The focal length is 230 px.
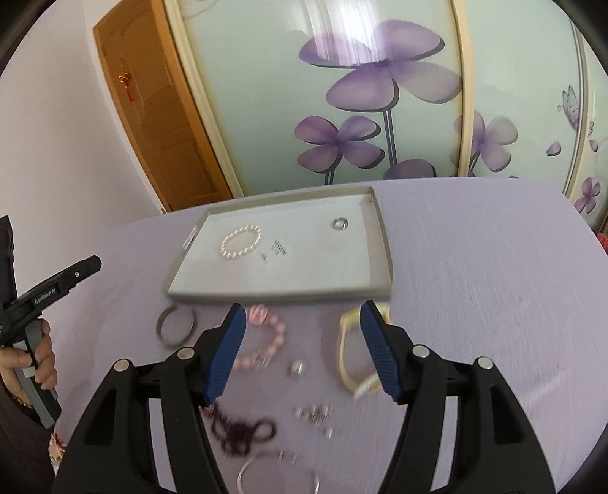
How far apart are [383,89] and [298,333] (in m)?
0.691

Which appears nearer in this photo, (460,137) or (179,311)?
(179,311)

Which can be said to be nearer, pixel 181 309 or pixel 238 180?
pixel 181 309

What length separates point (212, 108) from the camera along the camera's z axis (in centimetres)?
64.7

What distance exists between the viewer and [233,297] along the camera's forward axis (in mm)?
278

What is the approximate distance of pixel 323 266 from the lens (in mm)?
299

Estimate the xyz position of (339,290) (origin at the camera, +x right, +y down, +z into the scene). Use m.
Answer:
(0.038, 0.046, 0.243)

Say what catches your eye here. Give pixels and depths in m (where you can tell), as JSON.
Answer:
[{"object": "gold bangle", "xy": [353, 353]}, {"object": "silver chain", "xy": [277, 471]}, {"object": "dark bead bracelet", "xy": [243, 429]}, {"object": "grey bangle", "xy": [177, 327]}, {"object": "pearl bracelet", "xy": [241, 242]}, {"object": "grey tray", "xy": [380, 235], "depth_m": 0.315}]

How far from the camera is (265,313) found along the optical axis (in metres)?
0.253

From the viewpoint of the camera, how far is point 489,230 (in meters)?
0.272

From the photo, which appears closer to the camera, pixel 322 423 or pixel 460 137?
pixel 322 423

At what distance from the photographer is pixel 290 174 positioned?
82.6cm

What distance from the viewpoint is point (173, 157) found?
1367mm

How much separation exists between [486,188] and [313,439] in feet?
1.587

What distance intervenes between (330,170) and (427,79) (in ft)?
1.549

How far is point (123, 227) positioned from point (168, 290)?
48.0cm

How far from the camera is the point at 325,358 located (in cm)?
21.1

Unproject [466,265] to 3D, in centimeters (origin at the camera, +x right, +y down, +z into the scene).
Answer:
(20.6, 2.4, 24.5)
